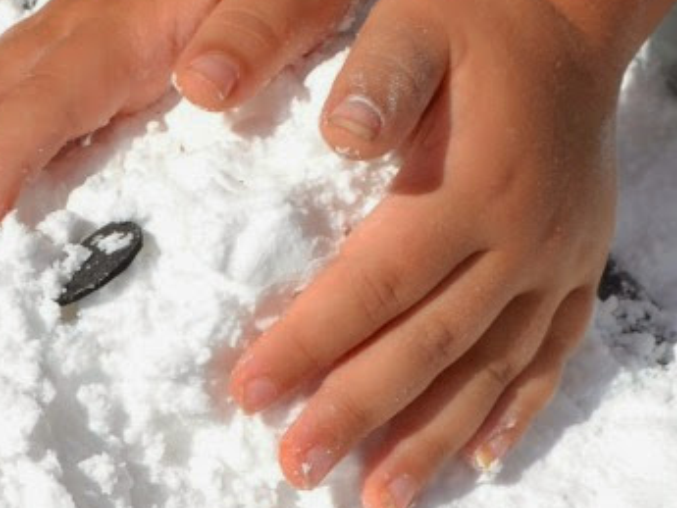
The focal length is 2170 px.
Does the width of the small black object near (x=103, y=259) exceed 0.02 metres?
nope
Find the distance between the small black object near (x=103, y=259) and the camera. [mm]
approx. 407 millimetres
